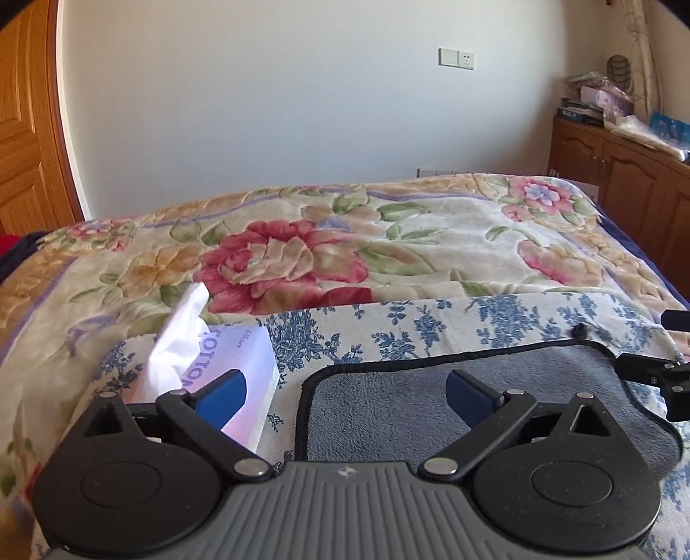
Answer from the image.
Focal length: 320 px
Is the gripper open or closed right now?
The gripper is open, with a wide gap between its two fingers.
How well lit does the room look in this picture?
Fairly bright, with soft, even light.
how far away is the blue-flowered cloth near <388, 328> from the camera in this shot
roughly 305mm
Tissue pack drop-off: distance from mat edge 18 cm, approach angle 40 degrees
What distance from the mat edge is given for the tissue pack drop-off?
The distance given is 18 cm from the mat edge.
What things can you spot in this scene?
I can see a flowered blanket, a blue-flowered cloth, a grey mat with a black edge, a pack of tissues, a wooden door, a wooden cabinet, a wall switch and a black gripper.
